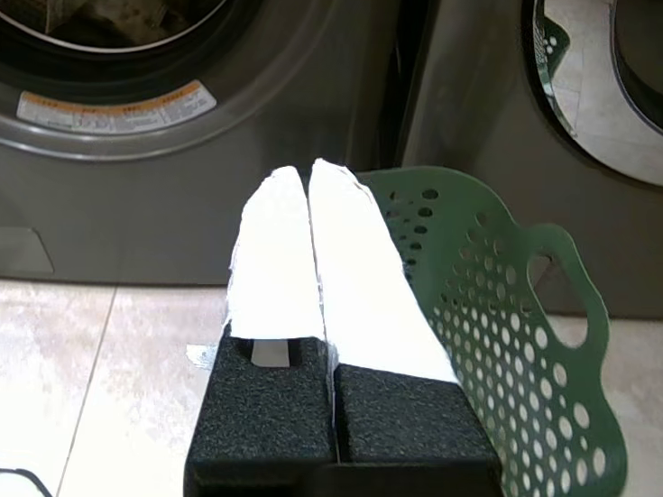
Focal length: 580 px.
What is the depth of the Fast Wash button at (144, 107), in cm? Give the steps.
True span ≈ 25.0 cm
Endpoints: (17, 116), (216, 103)
Apparent span = √((216 − 17)² + (116 − 103)²) = 199 px
Depth = focal length × true span ÷ apparent span = 580 × 25.0 ÷ 199 = 72.9 cm
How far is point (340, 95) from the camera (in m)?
0.675
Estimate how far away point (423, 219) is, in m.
0.742
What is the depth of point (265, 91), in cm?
67.2
